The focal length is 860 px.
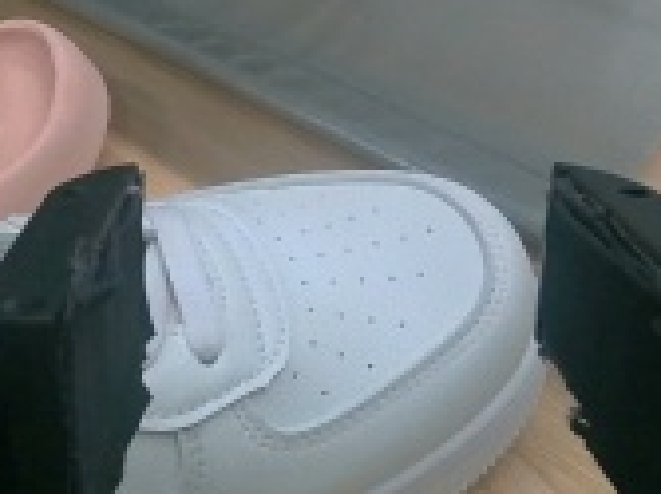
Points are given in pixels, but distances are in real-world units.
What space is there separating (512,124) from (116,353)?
0.841 ft

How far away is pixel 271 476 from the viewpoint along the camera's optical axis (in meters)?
0.18

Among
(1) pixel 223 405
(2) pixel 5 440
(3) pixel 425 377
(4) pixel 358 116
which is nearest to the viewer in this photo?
(2) pixel 5 440

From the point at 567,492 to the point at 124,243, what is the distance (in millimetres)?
177

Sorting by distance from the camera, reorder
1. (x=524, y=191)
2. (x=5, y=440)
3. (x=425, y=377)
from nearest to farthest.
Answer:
(x=5, y=440), (x=425, y=377), (x=524, y=191)

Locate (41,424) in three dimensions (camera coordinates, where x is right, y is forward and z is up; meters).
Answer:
(-0.025, 0.073, -0.015)

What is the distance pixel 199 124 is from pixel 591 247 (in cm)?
25.1

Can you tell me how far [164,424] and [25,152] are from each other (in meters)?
0.13

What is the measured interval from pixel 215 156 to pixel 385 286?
0.13 meters

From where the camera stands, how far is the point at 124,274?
9.2 cm

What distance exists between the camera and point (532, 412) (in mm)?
229

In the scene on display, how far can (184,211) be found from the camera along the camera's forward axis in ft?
0.69

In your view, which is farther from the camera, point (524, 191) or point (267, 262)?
point (524, 191)

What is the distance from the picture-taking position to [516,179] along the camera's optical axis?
0.30 m

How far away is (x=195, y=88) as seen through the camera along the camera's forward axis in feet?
1.11

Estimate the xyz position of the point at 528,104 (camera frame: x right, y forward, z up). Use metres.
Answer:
(0.074, 0.328, 0.054)

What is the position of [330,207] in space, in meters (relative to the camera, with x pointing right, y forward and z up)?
(0.000, 0.221, 0.010)

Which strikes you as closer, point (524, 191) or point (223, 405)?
point (223, 405)

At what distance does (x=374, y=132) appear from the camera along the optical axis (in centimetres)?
31.9

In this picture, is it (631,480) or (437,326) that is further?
(437,326)

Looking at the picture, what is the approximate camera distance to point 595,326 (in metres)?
0.09

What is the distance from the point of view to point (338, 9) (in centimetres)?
36.8

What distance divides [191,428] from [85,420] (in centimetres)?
10.0
